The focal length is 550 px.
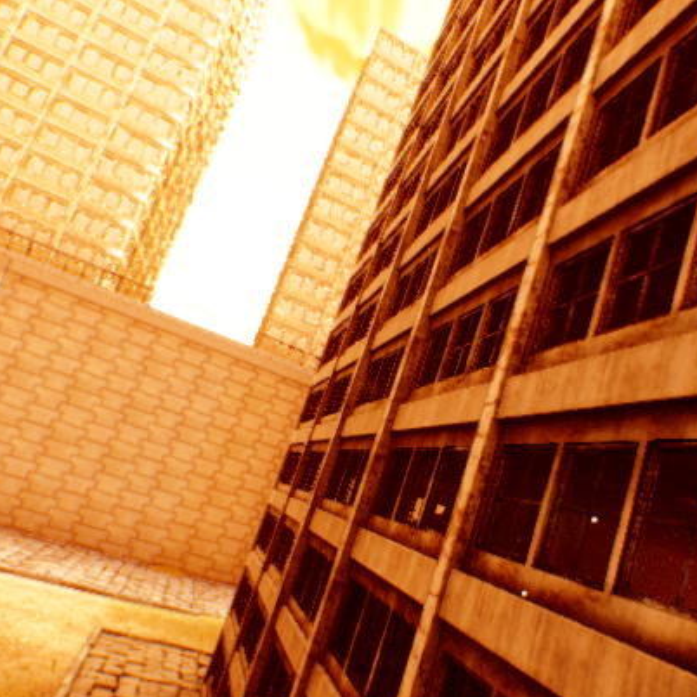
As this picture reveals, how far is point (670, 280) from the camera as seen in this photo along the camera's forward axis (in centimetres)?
898

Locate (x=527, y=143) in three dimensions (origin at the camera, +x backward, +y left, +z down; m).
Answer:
(-11.89, -3.85, -4.23)

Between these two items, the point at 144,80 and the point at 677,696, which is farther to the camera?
the point at 144,80

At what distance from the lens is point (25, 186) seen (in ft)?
181

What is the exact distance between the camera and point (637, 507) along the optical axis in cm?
505

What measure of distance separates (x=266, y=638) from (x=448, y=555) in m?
10.8

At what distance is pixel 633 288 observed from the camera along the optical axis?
31.6 ft

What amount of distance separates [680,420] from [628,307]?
19.7ft

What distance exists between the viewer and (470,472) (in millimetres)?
8121

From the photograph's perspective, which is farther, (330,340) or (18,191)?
(18,191)

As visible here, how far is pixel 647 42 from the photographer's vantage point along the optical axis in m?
8.57

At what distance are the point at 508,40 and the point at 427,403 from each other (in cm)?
1129

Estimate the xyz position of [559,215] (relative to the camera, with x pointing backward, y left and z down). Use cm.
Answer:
(-902, -348, -211)

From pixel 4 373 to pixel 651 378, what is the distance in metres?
46.8

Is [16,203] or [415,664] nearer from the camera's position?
[415,664]

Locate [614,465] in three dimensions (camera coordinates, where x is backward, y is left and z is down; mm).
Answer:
(-9600, -4962, 2190)

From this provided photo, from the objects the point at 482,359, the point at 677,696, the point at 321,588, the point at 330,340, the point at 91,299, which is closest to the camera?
the point at 677,696

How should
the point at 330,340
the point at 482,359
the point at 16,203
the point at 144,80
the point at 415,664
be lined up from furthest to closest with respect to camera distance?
the point at 144,80
the point at 16,203
the point at 330,340
the point at 482,359
the point at 415,664

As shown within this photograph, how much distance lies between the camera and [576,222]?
8340mm

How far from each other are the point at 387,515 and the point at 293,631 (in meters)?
5.10

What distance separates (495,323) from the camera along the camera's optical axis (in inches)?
523

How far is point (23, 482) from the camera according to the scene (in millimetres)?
41982

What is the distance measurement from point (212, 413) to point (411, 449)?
3666 cm
